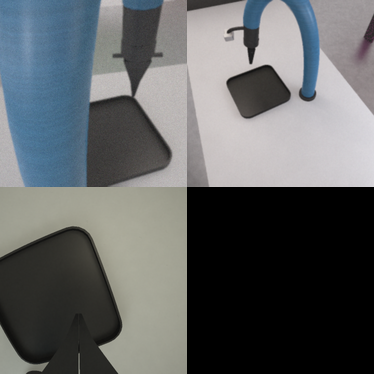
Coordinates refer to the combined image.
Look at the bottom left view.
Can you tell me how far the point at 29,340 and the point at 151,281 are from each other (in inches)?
13.40

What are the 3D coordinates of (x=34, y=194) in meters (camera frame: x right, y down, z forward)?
(-0.134, -0.204, 0.269)

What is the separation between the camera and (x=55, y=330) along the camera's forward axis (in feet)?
1.028

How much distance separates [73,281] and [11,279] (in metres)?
0.142

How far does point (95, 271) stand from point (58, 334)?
0.566 ft

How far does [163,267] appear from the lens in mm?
336

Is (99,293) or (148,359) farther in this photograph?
(148,359)

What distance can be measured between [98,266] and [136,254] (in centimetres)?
9.7

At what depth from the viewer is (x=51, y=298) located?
303mm

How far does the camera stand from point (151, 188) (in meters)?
0.307

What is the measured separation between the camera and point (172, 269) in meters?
0.341

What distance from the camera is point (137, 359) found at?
0.364 m

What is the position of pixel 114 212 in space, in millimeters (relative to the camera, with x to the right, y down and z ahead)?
(53, -158, 302)

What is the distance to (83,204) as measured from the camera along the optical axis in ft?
0.951

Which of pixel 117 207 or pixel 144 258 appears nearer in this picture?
pixel 117 207

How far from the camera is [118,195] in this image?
0.298 meters
